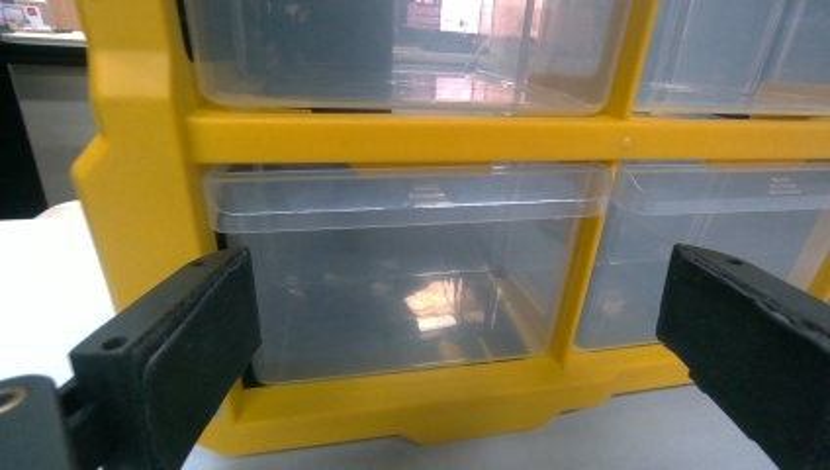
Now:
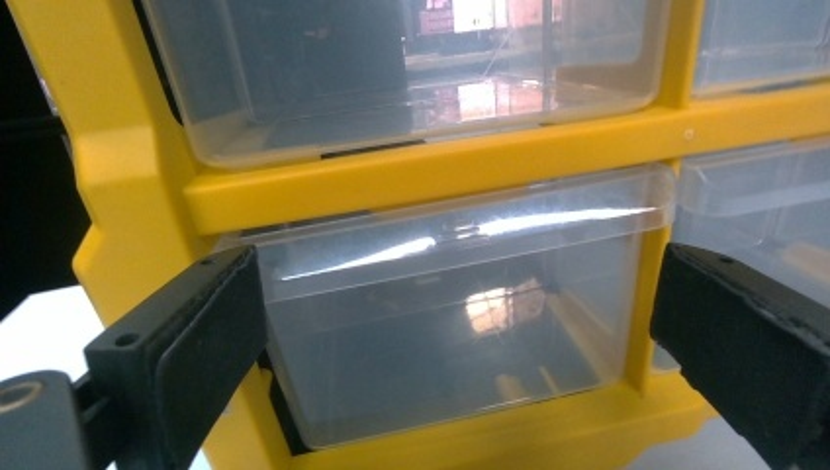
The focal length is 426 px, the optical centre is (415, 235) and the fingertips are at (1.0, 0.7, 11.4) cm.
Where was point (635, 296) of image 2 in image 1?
[567, 280]
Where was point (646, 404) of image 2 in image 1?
[566, 375]
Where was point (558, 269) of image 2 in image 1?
[507, 256]
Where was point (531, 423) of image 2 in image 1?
[464, 381]
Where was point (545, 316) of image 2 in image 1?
[490, 295]
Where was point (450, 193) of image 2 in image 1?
[423, 159]
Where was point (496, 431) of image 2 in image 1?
[432, 385]
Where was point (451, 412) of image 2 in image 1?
[394, 365]
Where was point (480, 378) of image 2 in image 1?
[425, 341]
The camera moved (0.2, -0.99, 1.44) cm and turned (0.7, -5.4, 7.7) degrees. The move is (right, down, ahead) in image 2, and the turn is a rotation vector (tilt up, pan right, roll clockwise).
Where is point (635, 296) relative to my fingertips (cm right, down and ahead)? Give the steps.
In image 1: (567, 280)
Lens distortion: small
With the camera's turn undone = (567, 280) rotated by (-0.7, 5.4, -7.7) degrees = (619, 263)
Parallax in y = 263 - 296 = -33 px
Pixels from centre = 263 - 235 = 28 px
Depth = (focal length * move down - pixels from centre * move ahead) / parallax = (426 * (-0.99) - 28 * 1.44) / (-33) = (-421.74 - 40.32) / (-33) = -462.06 / (-33) = 14.0 cm
Right of the camera = (x - centre x) * depth / focal length = (635 - 415) * 14.0 / 426 = 7.2 cm
Down from the camera = (y - centre y) * depth / focal length = (296 - 235) * 14.0 / 426 = 2.0 cm
From the fingertips = (right, down, depth) - fingertips = (7.2, 2.0, 14.0) - (1.0, 0.7, 11.4) = (6.2, 1.3, 2.6) cm
Between the fingers? no
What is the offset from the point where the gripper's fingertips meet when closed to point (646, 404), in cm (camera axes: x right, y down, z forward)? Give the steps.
In image 1: (566, 375)
Lens distortion: small
With the camera's turn undone = (566, 375) rotated by (-0.7, 5.4, -7.7) degrees = (632, 361)
Parallax in y = 361 - 404 = -43 px
Pixels from centre = 361 - 235 = 126 px
Depth = (focal length * move down - pixels from centre * move ahead) / parallax = (426 * (-0.99) - 126 * 1.44) / (-43) = (-421.74 - 181.44) / (-43) = -603.18 / (-43) = 14.0 cm
Right of the camera = (x - centre x) * depth / focal length = (646 - 415) * 14.0 / 426 = 7.6 cm
Down from the camera = (y - centre y) * depth / focal length = (404 - 235) * 14.0 / 426 = 5.6 cm
From the fingertips = (right, down, depth) - fingertips = (7.6, 5.6, 14.0) - (1.0, 0.7, 11.4) = (6.6, 4.9, 2.6) cm
Between the fingers? no
